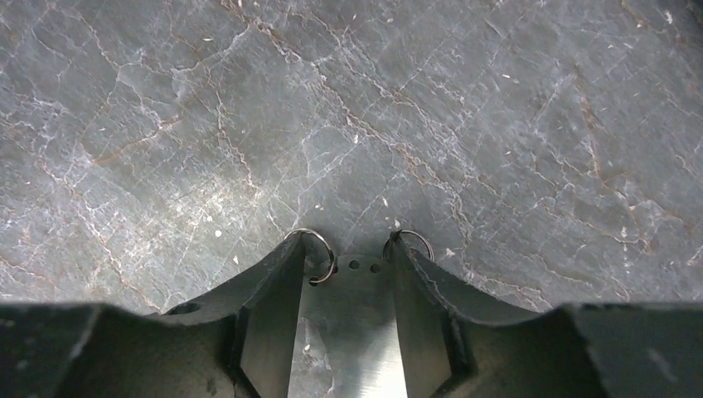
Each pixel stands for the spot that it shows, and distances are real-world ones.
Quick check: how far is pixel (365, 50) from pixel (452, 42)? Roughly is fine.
roughly 0.04 m
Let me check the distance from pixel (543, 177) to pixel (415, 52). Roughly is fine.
My estimate is 0.08 m.
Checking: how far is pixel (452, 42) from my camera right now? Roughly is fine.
Roughly 0.16 m.
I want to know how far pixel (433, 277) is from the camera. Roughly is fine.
About 0.09 m.
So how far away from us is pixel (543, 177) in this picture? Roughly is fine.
Looks like 0.16 m.
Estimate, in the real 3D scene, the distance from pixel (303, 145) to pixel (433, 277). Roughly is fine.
I'd say 0.09 m.
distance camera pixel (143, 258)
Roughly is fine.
That's 0.15 m.
